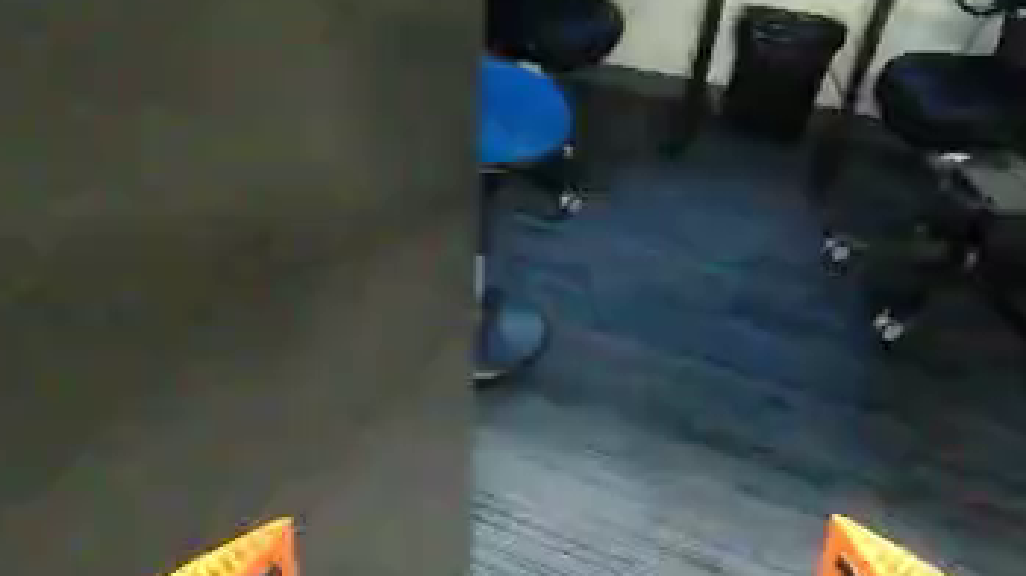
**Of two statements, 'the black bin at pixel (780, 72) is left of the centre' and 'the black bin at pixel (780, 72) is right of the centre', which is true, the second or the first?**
The second

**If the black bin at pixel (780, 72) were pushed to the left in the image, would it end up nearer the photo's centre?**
Yes

